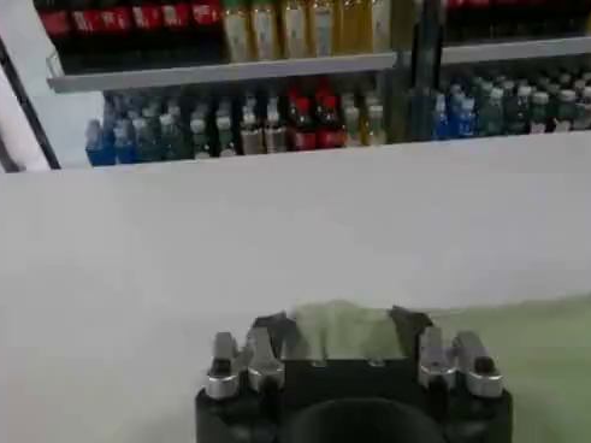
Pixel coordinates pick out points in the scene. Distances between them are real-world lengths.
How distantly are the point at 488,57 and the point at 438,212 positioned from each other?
3.035 ft

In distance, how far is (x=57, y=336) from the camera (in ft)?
0.784

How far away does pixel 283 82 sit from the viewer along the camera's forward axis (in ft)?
4.058

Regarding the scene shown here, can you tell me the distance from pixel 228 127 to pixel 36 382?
38.38 inches

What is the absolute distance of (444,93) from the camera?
1.204 metres

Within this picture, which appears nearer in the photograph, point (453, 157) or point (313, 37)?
point (453, 157)

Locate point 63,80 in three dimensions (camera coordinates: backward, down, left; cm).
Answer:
(-102.5, -35.4, 58.1)

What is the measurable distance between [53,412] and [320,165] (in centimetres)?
28.3

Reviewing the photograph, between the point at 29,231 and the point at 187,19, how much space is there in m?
0.823

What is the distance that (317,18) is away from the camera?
0.995 meters

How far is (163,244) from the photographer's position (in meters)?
0.304

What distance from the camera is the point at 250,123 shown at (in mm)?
1118

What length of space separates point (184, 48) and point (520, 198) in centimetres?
95.5

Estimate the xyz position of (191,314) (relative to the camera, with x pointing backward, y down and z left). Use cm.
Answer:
(-24.4, 5.7, 6.3)

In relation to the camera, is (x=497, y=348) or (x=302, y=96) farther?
(x=302, y=96)

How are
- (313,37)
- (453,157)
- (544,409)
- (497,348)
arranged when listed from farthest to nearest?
(313,37)
(453,157)
(497,348)
(544,409)

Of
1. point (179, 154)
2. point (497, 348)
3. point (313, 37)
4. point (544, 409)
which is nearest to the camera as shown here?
point (544, 409)

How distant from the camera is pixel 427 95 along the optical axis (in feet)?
3.252

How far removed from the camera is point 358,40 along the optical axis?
1028mm

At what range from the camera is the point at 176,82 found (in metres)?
1.029

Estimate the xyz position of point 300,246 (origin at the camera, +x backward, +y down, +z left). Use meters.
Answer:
(-0.290, 0.018, -0.004)

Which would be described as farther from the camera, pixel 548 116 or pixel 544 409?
pixel 548 116

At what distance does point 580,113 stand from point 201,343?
4.314 feet
